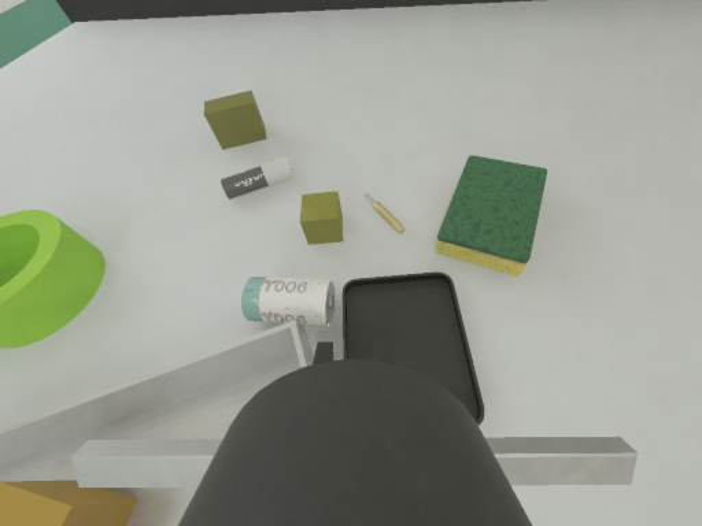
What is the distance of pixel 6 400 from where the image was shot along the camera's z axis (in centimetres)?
23.3

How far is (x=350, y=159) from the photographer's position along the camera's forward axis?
0.340 metres

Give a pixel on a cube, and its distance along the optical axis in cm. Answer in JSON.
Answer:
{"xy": [321, 218], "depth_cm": 25.5}

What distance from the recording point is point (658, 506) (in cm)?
16.1

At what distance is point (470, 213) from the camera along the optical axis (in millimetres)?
250

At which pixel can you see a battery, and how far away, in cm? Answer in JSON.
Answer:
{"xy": [288, 300], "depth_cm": 21.6}

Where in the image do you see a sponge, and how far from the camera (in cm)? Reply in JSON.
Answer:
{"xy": [492, 214], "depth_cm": 24.6}

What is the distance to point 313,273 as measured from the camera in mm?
264

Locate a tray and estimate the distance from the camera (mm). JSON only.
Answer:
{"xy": [413, 329], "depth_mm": 224}

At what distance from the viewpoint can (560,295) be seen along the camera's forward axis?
0.229m

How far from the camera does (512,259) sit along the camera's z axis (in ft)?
0.743

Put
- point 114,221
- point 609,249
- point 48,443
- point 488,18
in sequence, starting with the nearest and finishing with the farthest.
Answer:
point 48,443 < point 609,249 < point 114,221 < point 488,18

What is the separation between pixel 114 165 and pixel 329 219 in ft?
1.029

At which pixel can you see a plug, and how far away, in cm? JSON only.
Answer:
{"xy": [385, 215], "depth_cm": 28.0}

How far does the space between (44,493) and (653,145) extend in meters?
0.514

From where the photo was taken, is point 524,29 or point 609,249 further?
point 524,29

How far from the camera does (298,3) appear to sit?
1.916ft

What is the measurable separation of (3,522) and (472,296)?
11.24 inches

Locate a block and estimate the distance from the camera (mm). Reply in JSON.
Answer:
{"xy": [235, 119], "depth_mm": 352}

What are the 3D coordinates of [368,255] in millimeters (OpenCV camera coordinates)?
(15, -6, 268)

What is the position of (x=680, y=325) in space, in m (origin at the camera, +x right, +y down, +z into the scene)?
(0.217, 0.041, 0.208)

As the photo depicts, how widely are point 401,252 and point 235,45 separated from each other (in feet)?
1.697

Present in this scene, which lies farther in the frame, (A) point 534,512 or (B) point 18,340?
(B) point 18,340
